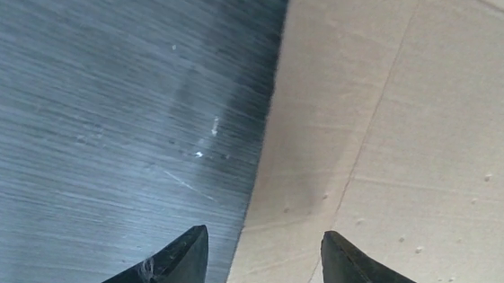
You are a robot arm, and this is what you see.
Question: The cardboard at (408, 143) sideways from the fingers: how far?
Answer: right: 6.7 cm

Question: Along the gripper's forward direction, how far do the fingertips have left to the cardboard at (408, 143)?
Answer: 3.7 cm

